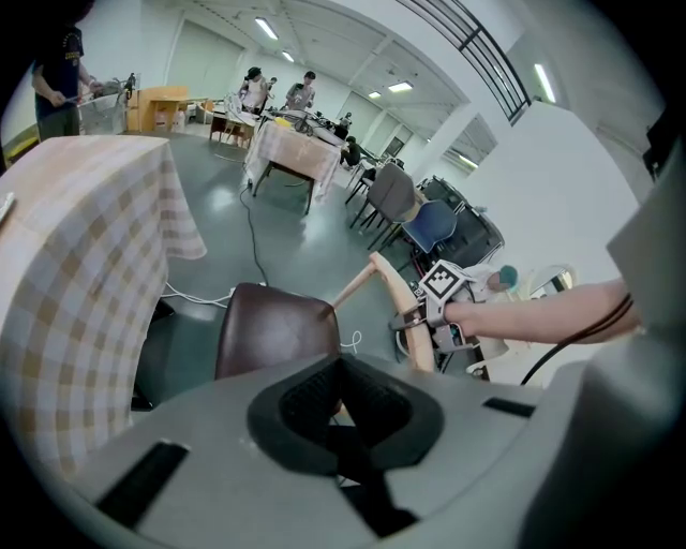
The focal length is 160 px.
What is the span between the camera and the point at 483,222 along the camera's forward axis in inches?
50.52

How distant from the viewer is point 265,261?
3.333 ft

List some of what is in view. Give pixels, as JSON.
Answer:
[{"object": "seat", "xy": [272, 332]}, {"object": "backrest", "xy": [399, 305]}]

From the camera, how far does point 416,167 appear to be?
218.5cm

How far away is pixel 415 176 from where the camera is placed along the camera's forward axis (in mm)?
2289

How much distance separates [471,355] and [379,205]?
210.5 cm

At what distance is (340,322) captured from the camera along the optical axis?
3.393 feet

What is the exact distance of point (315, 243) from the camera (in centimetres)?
134.9

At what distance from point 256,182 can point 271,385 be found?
1641 millimetres

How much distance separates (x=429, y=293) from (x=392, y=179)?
1.231m

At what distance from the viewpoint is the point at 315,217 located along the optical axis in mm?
1586

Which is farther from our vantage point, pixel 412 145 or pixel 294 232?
pixel 412 145

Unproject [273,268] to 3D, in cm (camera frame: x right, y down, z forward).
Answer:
(-42.1, -4.1, 101.6)

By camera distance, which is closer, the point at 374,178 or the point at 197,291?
the point at 197,291

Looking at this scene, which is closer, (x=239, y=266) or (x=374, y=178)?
(x=239, y=266)

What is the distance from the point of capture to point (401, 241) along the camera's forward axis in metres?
2.222

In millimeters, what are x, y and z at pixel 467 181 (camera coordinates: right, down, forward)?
(2273, -1639, 2161)

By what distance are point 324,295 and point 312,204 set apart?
112.8 cm
